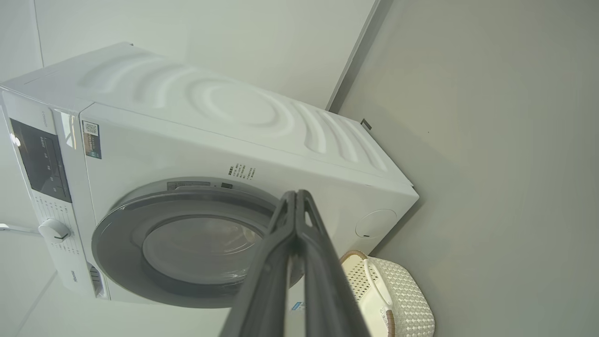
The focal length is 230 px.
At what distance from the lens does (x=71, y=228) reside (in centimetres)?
37.2

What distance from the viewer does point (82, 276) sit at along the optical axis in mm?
436

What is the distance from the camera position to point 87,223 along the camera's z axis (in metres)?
0.368

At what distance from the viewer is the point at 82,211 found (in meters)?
0.356

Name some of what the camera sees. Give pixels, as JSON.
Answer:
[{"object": "door", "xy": [117, 244]}]

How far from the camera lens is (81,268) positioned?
0.422 meters
